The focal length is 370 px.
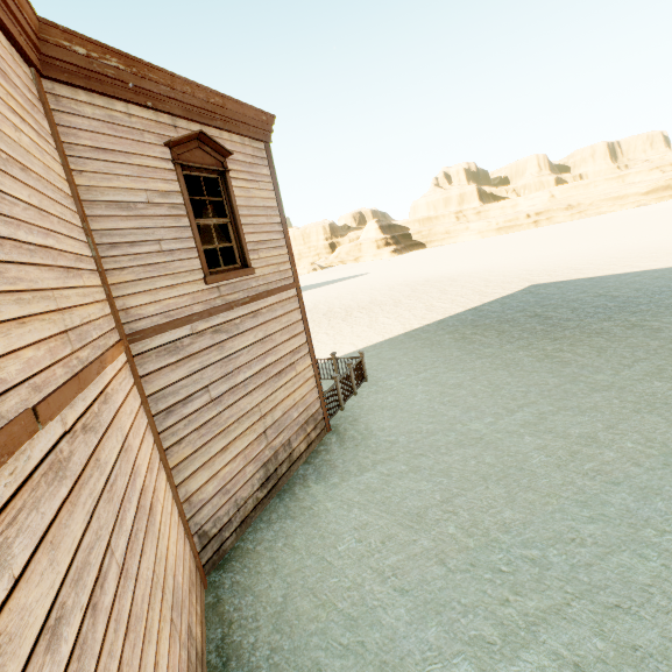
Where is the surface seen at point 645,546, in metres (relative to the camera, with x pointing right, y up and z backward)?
(3.78, -2.58, -4.66)

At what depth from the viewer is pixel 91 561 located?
216 cm

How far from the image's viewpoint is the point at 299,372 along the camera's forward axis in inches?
321

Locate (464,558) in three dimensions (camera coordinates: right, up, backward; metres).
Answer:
(1.68, -2.94, -4.94)

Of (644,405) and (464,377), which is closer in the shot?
(644,405)

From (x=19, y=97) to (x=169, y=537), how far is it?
14.8 ft

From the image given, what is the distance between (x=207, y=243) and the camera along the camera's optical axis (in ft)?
28.9

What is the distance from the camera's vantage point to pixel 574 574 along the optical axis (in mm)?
4462

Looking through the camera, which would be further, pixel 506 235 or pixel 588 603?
pixel 506 235

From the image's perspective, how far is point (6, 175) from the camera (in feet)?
8.15

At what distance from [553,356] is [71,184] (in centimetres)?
1183

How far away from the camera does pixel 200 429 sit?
550 centimetres

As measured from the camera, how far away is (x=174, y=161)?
17.7ft

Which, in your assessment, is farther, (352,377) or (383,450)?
(352,377)

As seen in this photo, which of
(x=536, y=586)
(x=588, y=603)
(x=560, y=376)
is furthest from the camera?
(x=560, y=376)

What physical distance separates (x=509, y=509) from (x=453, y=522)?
864 mm

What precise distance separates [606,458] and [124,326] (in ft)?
25.2

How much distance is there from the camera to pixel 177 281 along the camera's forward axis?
534 centimetres

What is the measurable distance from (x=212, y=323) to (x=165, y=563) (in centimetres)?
336

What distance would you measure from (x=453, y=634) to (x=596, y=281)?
20960mm

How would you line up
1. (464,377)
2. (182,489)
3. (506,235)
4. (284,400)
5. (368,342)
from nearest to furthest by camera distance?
(182,489) < (284,400) < (464,377) < (368,342) < (506,235)

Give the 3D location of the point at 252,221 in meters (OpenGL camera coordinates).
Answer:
(-1.60, 2.16, -7.05)

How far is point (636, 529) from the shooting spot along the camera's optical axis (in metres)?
4.93
